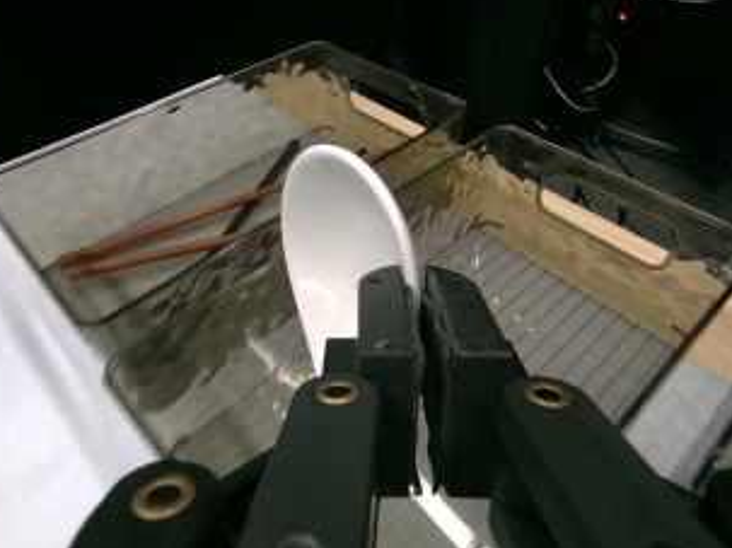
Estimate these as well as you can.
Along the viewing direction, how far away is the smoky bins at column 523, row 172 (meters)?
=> Roughly 0.326 m
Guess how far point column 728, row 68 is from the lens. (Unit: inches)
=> Roughly 48.0 in
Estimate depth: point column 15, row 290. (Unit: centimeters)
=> Roughly 33.9 cm
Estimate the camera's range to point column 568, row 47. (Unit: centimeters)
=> Roughly 137.4 cm
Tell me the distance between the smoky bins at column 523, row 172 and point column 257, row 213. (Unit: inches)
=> Roughly 7.3 in
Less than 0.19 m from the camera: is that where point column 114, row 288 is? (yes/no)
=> No
